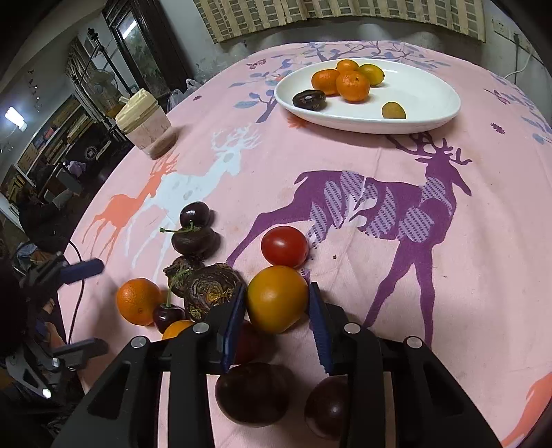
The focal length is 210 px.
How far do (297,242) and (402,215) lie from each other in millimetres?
84

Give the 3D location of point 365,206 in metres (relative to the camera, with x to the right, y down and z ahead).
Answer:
(0.067, -0.022, 0.153)

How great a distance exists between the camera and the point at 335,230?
0.501 ft

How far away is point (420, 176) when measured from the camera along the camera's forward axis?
15.1cm

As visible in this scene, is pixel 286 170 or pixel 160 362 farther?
pixel 286 170

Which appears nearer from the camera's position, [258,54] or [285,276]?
[285,276]

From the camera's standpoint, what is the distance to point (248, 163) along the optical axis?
0.728 ft

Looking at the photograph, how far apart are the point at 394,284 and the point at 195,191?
0.715 feet

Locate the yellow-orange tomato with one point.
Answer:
(277, 298)

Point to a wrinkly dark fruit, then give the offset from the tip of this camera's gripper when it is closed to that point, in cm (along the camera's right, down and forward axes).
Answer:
(210, 289), offset (-4.5, 0.0, 0.3)

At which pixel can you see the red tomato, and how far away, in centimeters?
(284, 246), 13.4 centimeters

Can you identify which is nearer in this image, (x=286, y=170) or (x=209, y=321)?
(x=209, y=321)

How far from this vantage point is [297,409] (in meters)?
0.097

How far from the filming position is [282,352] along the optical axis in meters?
0.121

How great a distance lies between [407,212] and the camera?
0.140 meters

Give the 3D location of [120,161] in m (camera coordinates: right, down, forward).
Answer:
(-2.346, -1.108, 2.404)

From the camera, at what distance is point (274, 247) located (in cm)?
13.5

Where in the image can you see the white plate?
(431, 114)

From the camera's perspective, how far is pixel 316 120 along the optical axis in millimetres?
189

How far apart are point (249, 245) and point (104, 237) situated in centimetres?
27.1

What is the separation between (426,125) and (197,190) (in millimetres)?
250
